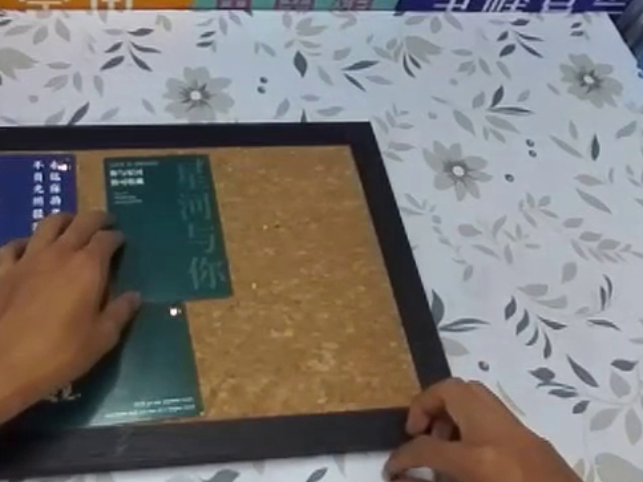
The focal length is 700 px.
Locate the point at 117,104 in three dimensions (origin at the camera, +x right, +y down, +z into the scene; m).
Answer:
(-0.186, -0.126, 0.625)

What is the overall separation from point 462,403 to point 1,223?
14.12 inches

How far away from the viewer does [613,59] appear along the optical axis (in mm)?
827

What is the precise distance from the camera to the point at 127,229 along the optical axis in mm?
542

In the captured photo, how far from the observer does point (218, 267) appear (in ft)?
1.785

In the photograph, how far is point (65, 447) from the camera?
444 millimetres

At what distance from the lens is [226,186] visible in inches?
23.12

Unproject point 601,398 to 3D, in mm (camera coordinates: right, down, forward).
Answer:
(210, 121, 590)

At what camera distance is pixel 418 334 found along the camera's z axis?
22.03 inches

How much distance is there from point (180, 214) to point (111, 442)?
19.2cm

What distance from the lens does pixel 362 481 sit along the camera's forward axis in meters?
0.499

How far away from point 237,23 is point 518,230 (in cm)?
33.8

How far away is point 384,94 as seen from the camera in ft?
2.346

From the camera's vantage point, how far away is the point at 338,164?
2.069 feet

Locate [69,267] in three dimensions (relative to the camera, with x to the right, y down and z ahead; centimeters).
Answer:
(-16.1, 1.7, 42.9)
